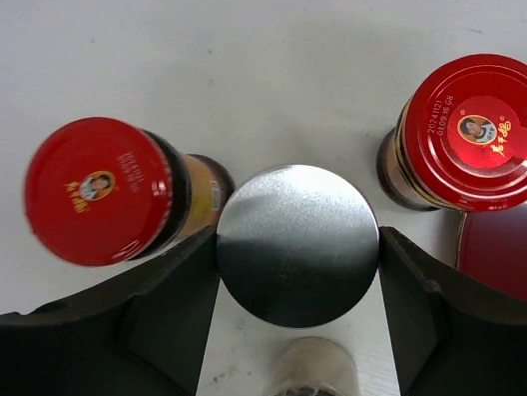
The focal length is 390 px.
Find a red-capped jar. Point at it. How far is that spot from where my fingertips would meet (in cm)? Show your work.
Where the fingertips would meet: at (299, 236), depth ≈ 14.9 cm
Red-capped jar: at (112, 194), depth ≈ 16.7 cm
Forward = object depth - fingertip depth = 16.7 - 14.9 = 1.8 cm
Right of the fingertips ≈ -8.2 cm
Down from the fingertips ≈ -1.6 cm
Total distance = √(forward² + right² + down²) = √(1.8² + (-8.2)² + (-1.6)²) = 8.5 cm
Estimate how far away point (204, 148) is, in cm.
30.4
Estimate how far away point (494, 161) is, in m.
0.158
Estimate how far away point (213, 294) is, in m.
0.133
